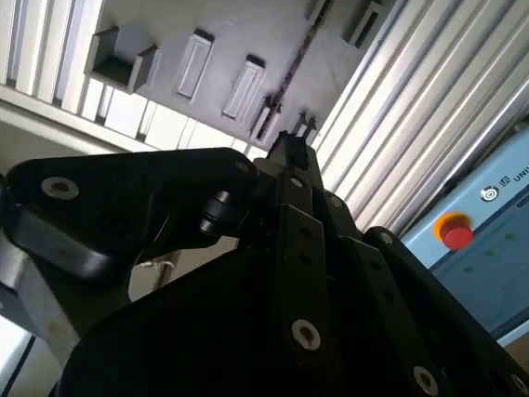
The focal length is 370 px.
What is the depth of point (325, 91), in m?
0.327
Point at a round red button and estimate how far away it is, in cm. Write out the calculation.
Pixel: (456, 233)
Opposite edges: (449, 219), (463, 247)
Size in the image = √((463 − 449)² + (247 − 219)²) = 31 px
True size ≈ 3.0 cm
Distance from the camera = focal length × true size / size in the image = 370 × 3.0 / 31 = 35.8 cm
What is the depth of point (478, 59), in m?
0.322
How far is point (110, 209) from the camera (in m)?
0.074
